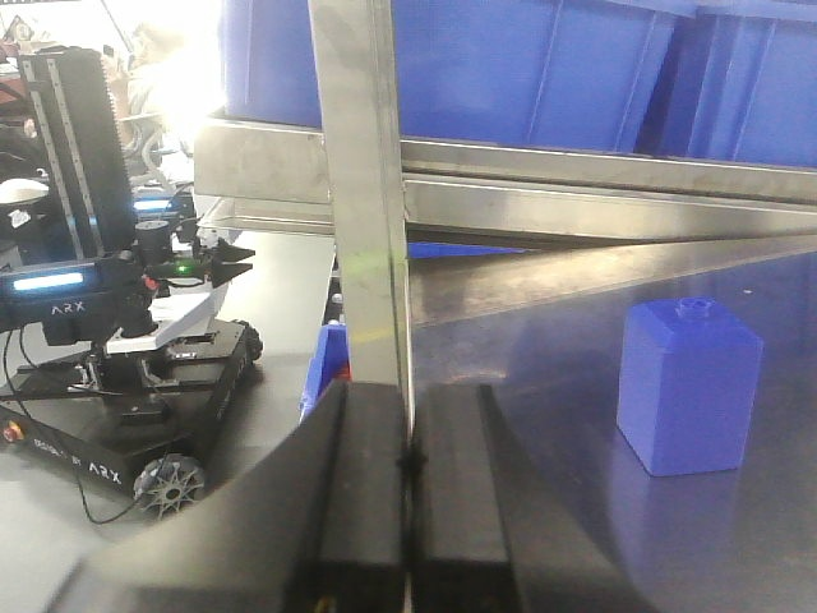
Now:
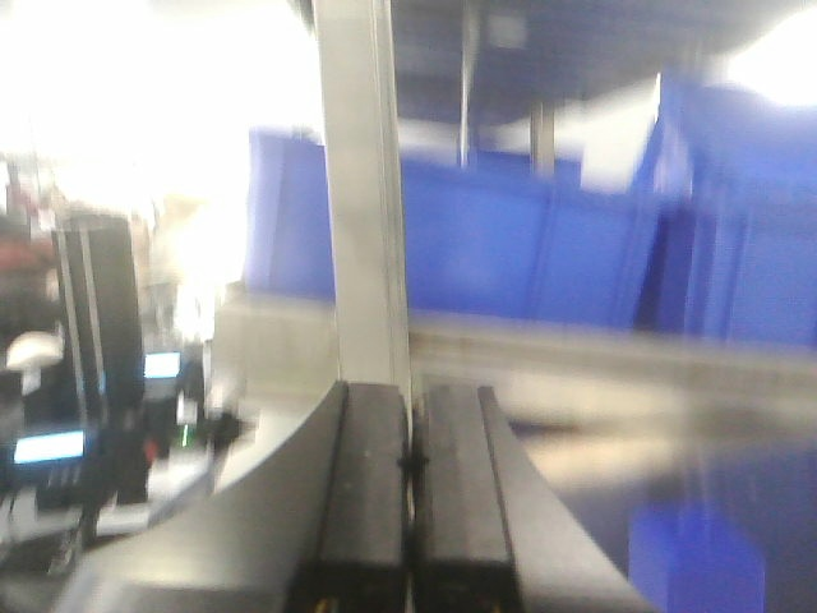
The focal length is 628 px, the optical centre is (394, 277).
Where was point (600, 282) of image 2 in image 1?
[606, 95]
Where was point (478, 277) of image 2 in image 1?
[475, 92]
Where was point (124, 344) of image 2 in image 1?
[110, 180]
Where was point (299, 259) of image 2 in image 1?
[280, 74]
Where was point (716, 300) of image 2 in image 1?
[728, 110]
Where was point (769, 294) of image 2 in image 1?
[784, 102]
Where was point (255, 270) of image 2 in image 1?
[233, 89]
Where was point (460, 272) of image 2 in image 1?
[455, 86]
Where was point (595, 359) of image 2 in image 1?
[596, 176]
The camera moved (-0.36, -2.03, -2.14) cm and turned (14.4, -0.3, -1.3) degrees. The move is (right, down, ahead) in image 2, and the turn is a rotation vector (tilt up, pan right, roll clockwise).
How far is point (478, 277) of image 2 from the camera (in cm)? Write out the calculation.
In image 1: (475, 92)
Lens distortion: small
Corrected for the turn = (475, 92) rotated by (-14.4, 0.3, 1.3) degrees = (477, 257)
Disparity in y = 257 - 277 = -20 px
Pixels from centre = 257 - 277 = -20 px
Depth = (focal length · move down - pixels from centre · move ahead) / disparity = (628 · (-2.03) - (-20) · (-2.14)) / (-20) = (-1274.84 - 42.8) / (-20) = -1317.64 / (-20) = 65.9 cm
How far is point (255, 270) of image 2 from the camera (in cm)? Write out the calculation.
In image 1: (233, 89)
Lens distortion: small
Corrected for the turn = (233, 89) rotated by (-14.4, 0.3, 1.3) degrees = (246, 249)
Disparity in y = 249 - 270 = -21 px
Pixels from centre = 249 - 277 = -28 px
Depth = (focal length · move down - pixels from centre · move ahead) / disparity = (628 · (-2.03) - (-28) · (-2.14)) / (-21) = (-1274.84 - 59.92) / (-21) = -1334.76 / (-21) = 63.6 cm
